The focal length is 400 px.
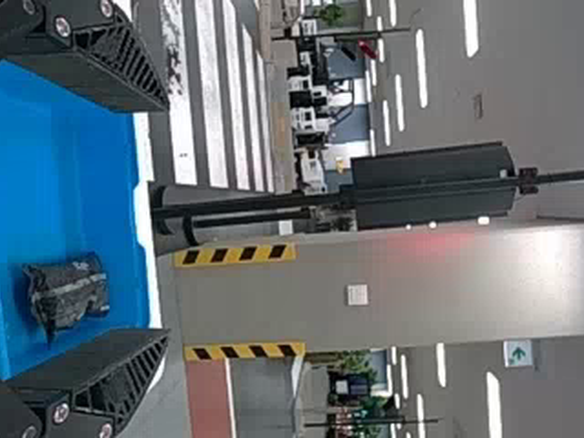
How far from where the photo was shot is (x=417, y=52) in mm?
6825

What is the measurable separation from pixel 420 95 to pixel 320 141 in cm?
429.9

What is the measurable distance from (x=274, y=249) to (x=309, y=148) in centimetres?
795.4

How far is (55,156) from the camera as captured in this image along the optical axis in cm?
50.2

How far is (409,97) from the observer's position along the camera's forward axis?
7.82 m

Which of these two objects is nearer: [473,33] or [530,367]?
[530,367]

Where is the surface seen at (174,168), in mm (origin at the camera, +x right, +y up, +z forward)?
(-794, 342, 2728)

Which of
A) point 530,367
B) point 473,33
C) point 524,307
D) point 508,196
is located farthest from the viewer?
point 473,33

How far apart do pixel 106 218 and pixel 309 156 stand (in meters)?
9.74

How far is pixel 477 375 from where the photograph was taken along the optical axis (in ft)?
15.81

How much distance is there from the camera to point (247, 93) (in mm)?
5167

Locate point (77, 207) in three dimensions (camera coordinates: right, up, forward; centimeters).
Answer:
(-28.1, 1.6, 53.3)

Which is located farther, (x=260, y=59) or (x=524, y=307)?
(x=260, y=59)

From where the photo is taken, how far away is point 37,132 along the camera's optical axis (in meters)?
0.47

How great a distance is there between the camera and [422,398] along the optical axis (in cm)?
768.4

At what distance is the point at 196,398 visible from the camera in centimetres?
275.1

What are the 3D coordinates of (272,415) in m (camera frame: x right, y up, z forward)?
(-0.233, -2.444, 4.944)

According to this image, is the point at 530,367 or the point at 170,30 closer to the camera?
the point at 170,30

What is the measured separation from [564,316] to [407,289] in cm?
97.1

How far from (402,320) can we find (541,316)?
0.85m

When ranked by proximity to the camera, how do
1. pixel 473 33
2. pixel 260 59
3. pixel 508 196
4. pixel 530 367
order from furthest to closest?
pixel 260 59, pixel 473 33, pixel 530 367, pixel 508 196

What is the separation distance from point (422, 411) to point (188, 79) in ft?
24.89

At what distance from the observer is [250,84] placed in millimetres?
5417
